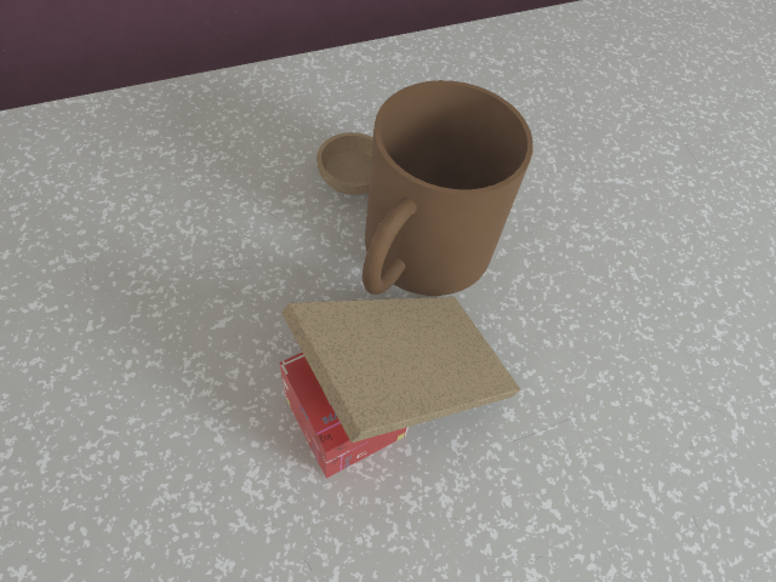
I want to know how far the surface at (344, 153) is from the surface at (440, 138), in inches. 3.3 inches
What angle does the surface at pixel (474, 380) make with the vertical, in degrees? 56 degrees
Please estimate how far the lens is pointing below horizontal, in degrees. 57 degrees
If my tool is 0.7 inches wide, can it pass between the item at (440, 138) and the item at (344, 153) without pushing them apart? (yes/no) no
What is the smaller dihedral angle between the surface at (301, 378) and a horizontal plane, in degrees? 0 degrees
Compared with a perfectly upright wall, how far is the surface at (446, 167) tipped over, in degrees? 0 degrees
